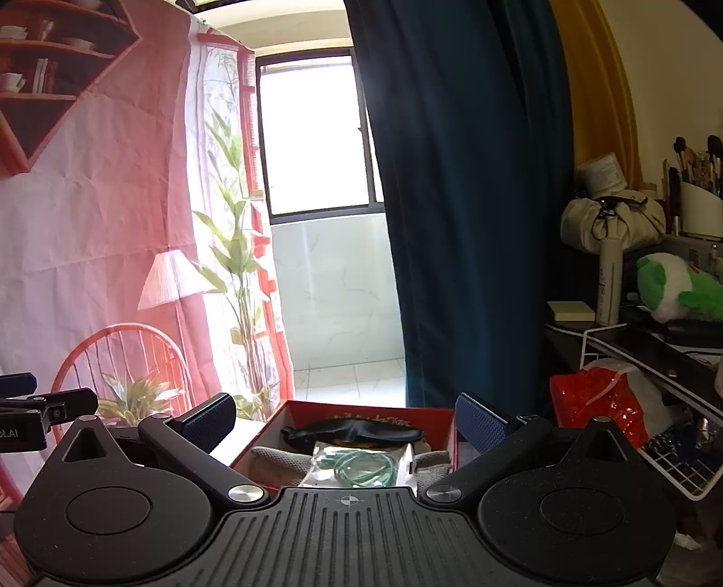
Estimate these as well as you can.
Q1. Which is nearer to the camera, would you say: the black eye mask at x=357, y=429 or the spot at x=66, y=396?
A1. The spot at x=66, y=396

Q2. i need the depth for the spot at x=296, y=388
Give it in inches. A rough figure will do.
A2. 82 in

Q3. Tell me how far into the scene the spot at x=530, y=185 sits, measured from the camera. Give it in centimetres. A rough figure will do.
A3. 45 cm

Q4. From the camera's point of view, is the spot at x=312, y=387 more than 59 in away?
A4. Yes

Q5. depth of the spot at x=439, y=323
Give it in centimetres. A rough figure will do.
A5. 60 cm

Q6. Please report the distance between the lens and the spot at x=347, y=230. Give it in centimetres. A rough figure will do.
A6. 213 cm

